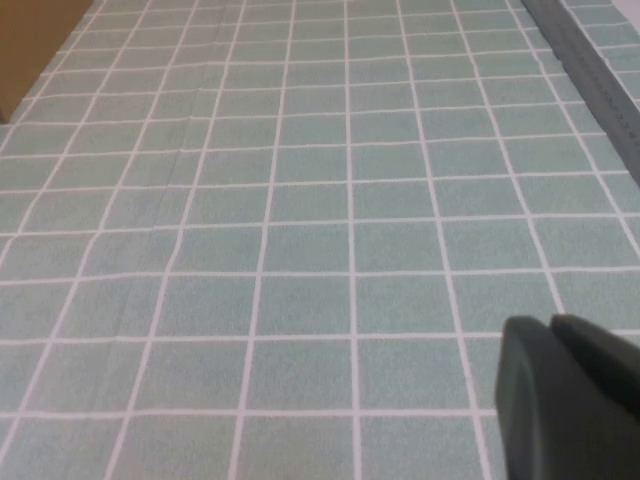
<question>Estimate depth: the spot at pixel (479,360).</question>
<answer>26.9 cm.</answer>
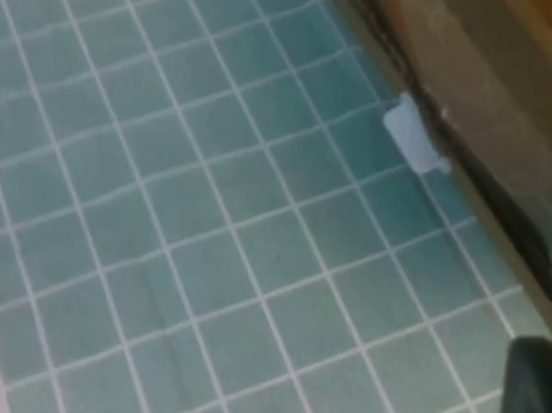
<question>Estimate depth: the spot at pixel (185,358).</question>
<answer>41.6 cm.</answer>
